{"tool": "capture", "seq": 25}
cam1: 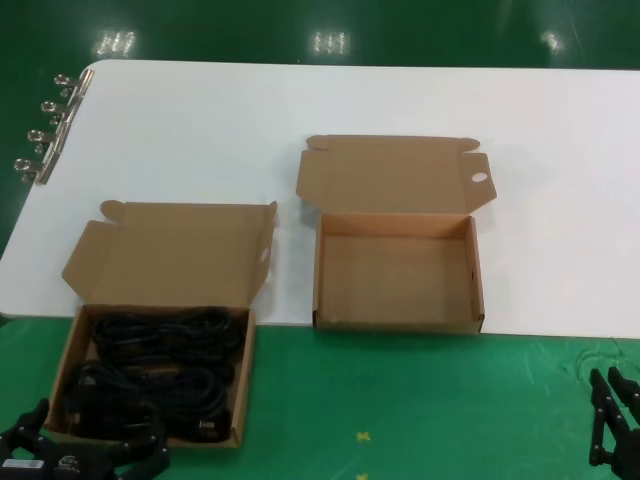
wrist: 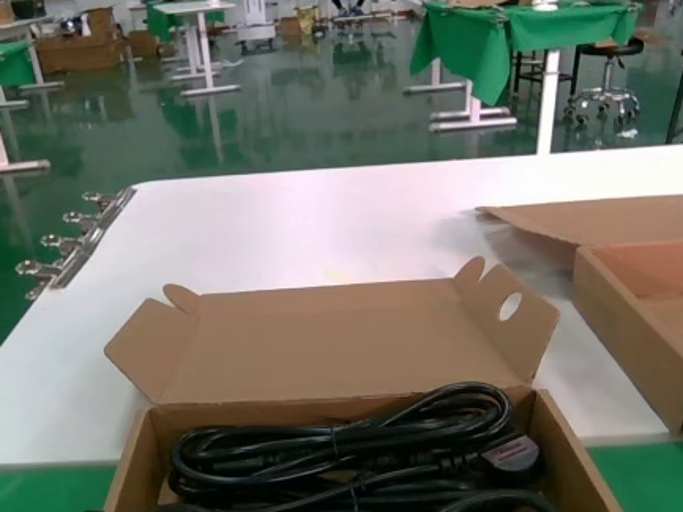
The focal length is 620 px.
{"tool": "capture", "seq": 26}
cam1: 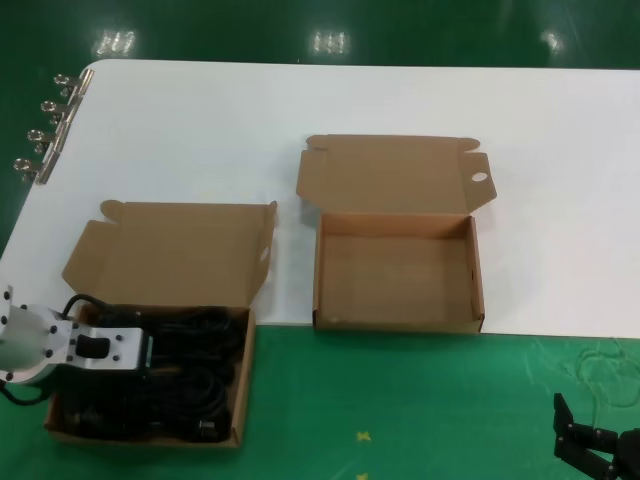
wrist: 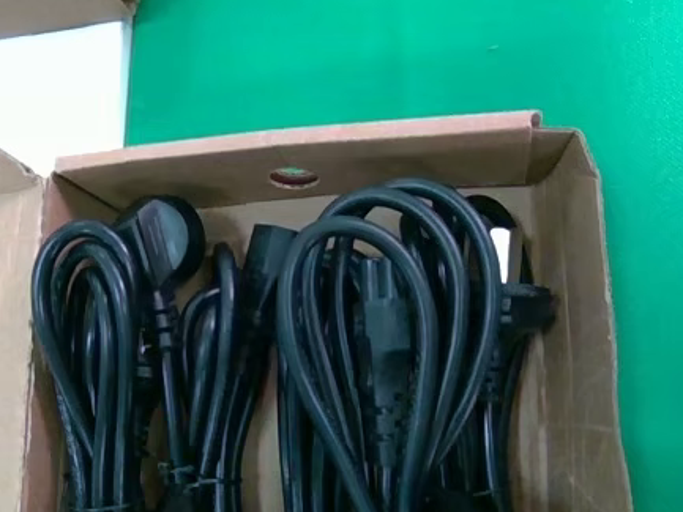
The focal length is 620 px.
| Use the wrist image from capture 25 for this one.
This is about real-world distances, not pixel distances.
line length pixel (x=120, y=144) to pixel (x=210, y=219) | 3.49 m |
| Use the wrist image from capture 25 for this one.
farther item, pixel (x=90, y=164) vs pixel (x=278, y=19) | pixel (x=278, y=19) |
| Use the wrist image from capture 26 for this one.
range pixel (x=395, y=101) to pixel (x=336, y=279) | 0.09 m |
